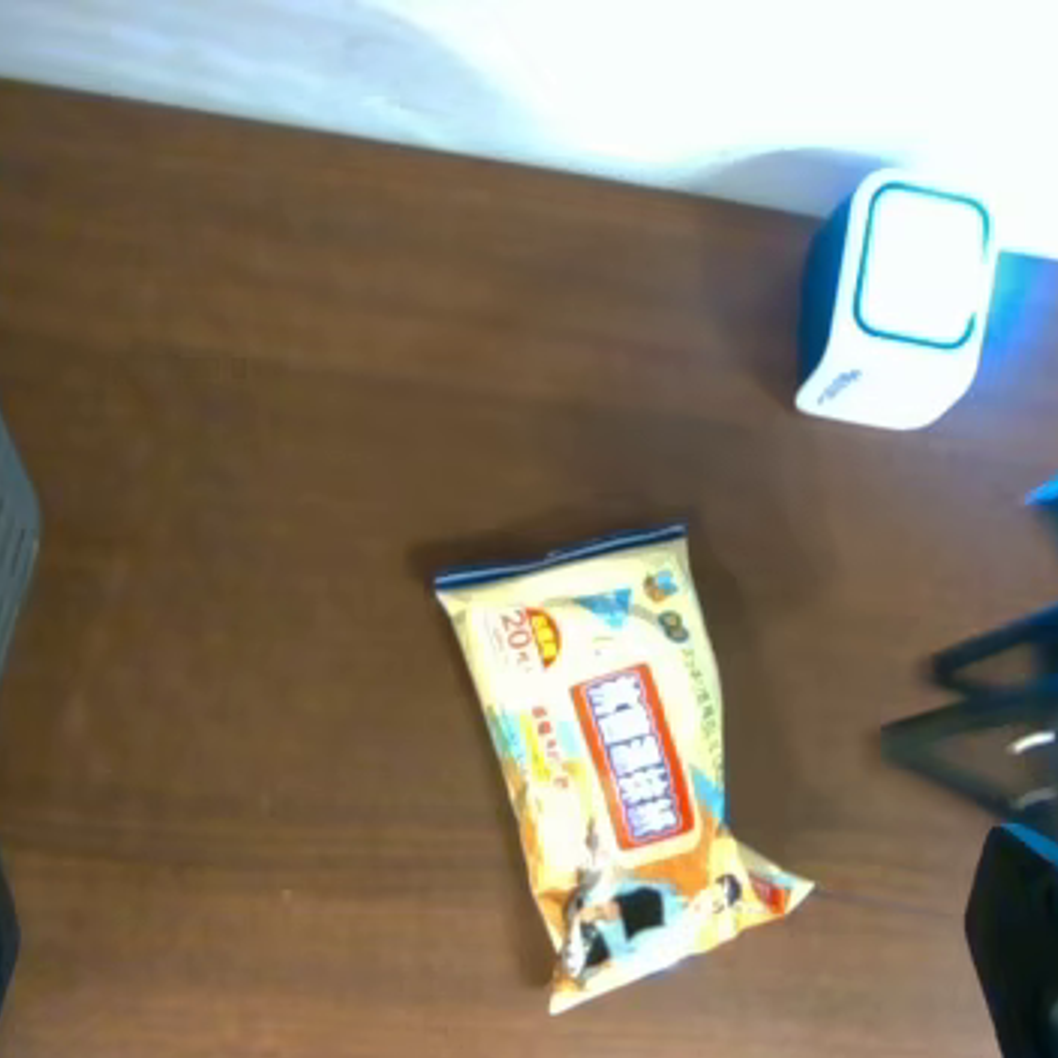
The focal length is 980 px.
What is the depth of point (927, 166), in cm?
58.5
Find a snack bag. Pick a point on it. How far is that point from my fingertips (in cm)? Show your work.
Where the fingertips would meet: pixel (492, 889), depth ≈ 9.5 cm
Snack bag: pixel (578, 620), depth ≈ 50.0 cm
Ahead = object depth − fingertip depth = 50.0 − 9.5 = 40.5 cm
Right of the fingertips ≈ 4.0 cm
Down from the fingertips ≈ 0.5 cm
Straight-line distance = √(ahead² + right² + down²) = √(40.5² + 4.0² + 0.5²) = 40.7 cm
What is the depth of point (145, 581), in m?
0.500
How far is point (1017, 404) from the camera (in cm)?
62.1
